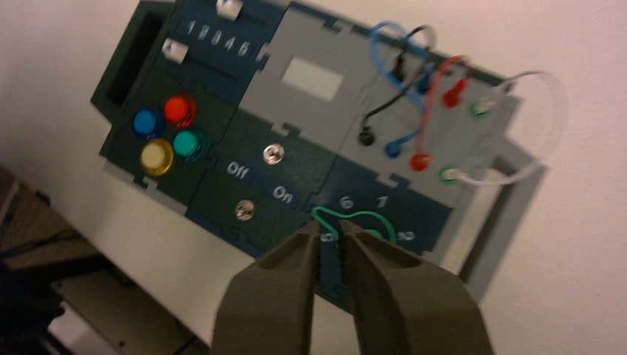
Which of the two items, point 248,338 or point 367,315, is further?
point 367,315

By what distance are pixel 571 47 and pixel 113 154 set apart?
0.45 metres

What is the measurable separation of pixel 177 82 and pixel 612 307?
0.44m

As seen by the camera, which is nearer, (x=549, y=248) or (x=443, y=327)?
(x=443, y=327)

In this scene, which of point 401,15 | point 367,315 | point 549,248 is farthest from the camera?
point 401,15

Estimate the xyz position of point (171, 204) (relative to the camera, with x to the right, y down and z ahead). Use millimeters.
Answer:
(-124, 23, 282)

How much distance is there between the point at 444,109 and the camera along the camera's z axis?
0.24m

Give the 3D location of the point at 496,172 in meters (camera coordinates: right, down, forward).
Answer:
(0.147, -0.005, 0.246)

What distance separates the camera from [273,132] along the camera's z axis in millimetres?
271

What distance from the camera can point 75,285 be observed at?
0.52 meters

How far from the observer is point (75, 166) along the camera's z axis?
16.06 inches

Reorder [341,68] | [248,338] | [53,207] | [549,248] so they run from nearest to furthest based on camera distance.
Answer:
[248,338] → [341,68] → [549,248] → [53,207]

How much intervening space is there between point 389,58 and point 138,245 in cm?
35.1

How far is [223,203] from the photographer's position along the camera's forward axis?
273 millimetres

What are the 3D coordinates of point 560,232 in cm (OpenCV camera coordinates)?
(23.7, 5.0, 29.3)

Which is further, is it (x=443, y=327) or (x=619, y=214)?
(x=619, y=214)

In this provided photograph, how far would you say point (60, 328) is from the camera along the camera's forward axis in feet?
1.56

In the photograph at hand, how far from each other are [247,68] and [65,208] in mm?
324

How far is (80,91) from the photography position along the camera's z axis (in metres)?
0.41

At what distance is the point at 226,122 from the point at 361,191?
0.13 m

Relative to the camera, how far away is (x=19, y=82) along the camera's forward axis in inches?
17.15

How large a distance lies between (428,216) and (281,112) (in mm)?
147

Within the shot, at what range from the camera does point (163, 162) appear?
28.2 cm
